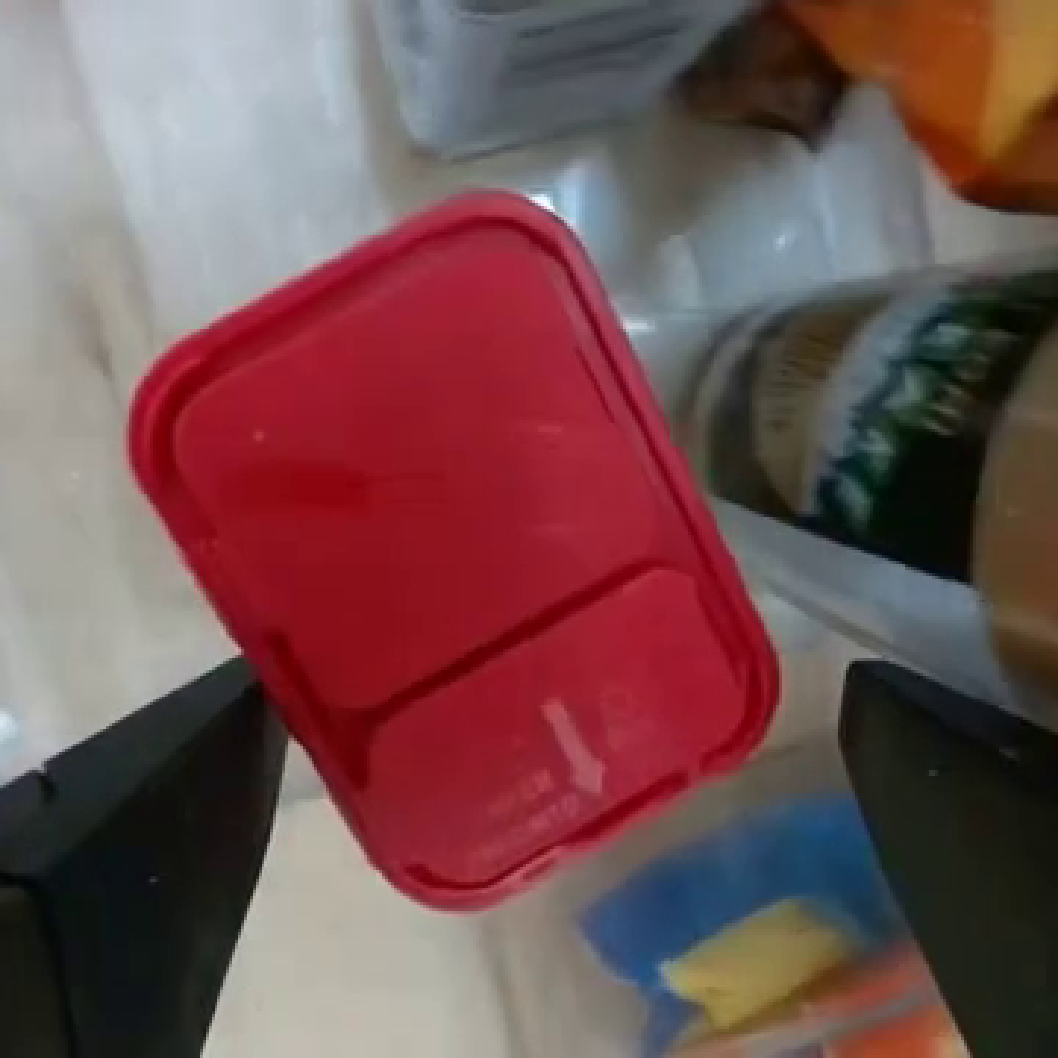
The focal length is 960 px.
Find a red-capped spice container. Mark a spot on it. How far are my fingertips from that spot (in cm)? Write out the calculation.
Where the fingertips would meet: pixel (575, 695), depth ~ 10.9 cm
Red-capped spice container: pixel (456, 545), depth ~ 9.1 cm
Ahead = object depth - fingertip depth = 9.1 - 10.9 = -1.8 cm
Right of the fingertips ~ -1.3 cm
Down from the fingertips ~ -1.7 cm
Total distance = sqrt(ahead**2 + right**2 + down**2) = sqrt((-1.8)**2 + (-1.3)**2 + (-1.7)**2) = 2.8 cm
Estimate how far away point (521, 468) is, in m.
0.090
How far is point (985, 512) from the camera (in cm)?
8.6
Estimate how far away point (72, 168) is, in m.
0.160
